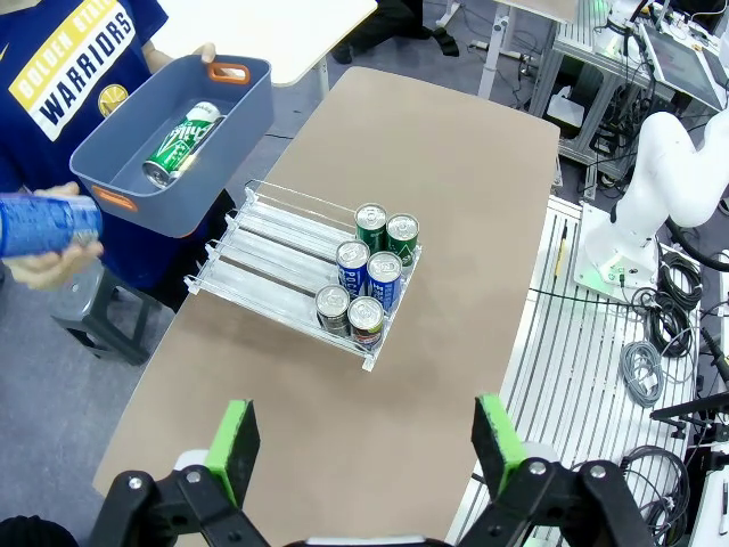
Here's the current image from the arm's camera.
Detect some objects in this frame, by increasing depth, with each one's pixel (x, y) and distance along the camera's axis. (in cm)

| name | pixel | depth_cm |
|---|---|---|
| green soda can | [163, 166] | 49.4 |
| silver soda can | [332, 301] | 59.7 |
| green soda can | [402, 229] | 63.1 |
| green soda can | [370, 219] | 63.8 |
| white wire rack | [277, 251] | 77.3 |
| gray plastic stool | [80, 307] | 123.6 |

